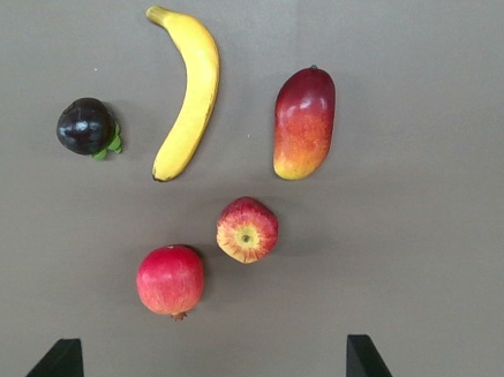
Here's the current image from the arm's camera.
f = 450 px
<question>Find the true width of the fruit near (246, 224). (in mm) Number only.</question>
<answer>66</answer>
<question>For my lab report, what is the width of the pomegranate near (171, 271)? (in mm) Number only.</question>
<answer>74</answer>
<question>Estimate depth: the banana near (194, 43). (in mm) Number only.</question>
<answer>464</answer>
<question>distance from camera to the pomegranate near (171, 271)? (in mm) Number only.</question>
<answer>485</answer>
